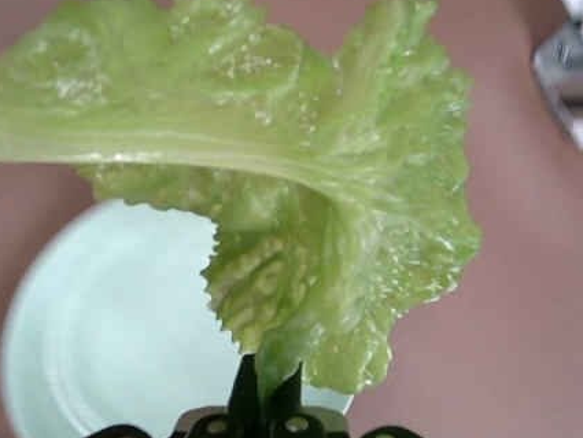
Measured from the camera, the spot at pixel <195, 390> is 30.6 cm away.
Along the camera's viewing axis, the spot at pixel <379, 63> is 14.2 cm out.
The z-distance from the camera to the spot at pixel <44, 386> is 27.9 cm.
